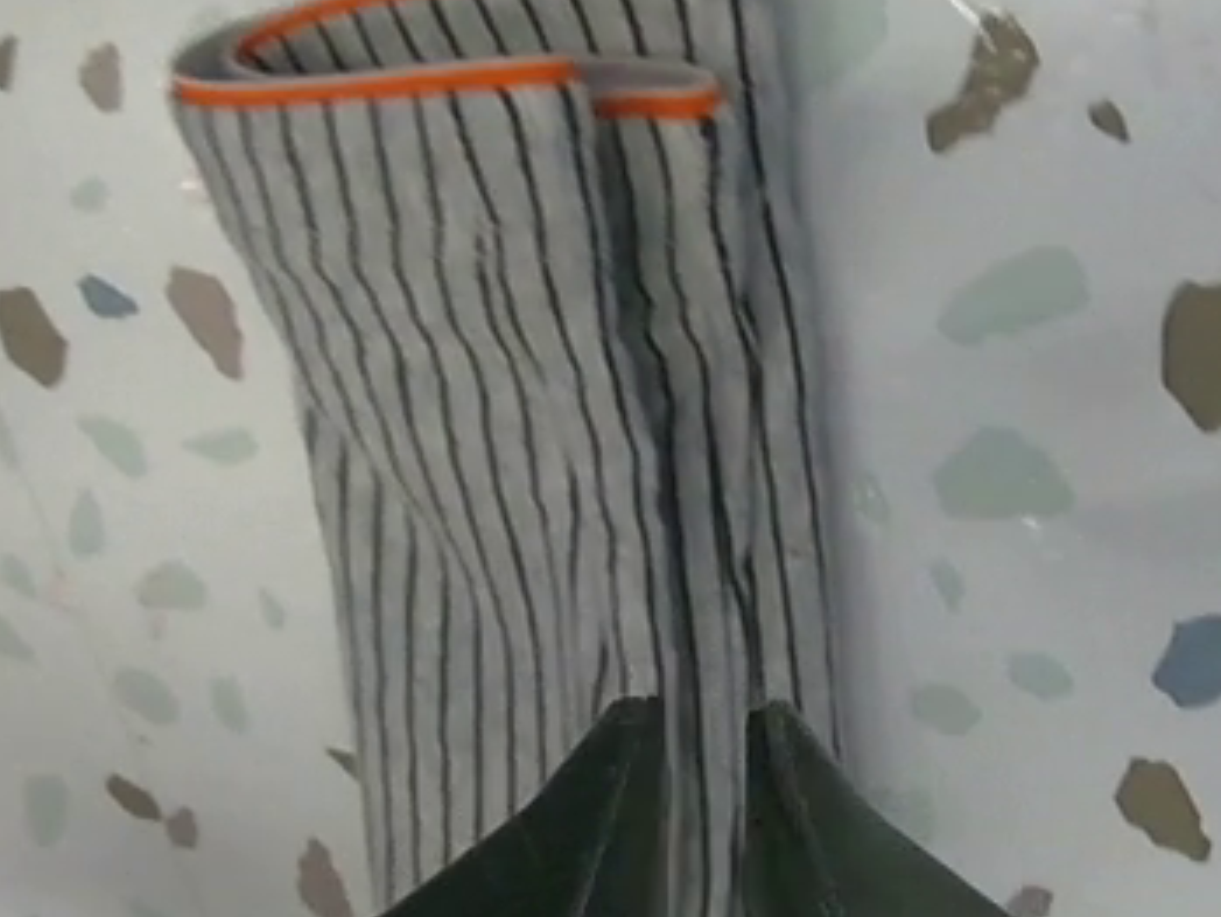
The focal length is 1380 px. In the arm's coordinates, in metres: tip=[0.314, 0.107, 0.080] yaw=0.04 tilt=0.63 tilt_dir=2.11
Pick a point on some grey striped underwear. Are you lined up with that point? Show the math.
Grey striped underwear: at (502, 187)
Going straight down, the gripper lands at: (856, 536)
Error right in the picture ≈ -0.045 m
Error up in the picture ≈ 0.052 m
Picture right, in the arm's axes = (cos(yaw), sin(yaw)) = (cos(0.04), sin(0.04)) = (0.999, 0.040)
Picture up, in the arm's axes = (-sin(yaw), cos(yaw)) = (-0.040, 0.999)
Move = error right * picture right + error up * picture up = -0.045 * (0.999, 0.040) + 0.052 * (-0.040, 0.999) = (-0.047, 0.050) m
New position = tip + move = (0.314, 0.107) + (-0.047, 0.050) = (0.267, 0.157) m
Length of the move = sqrt((-0.047)^2 + 0.050^2) = 0.069 m
Lined up (within 0.02 m)? 0.069 >= 0.02, so no
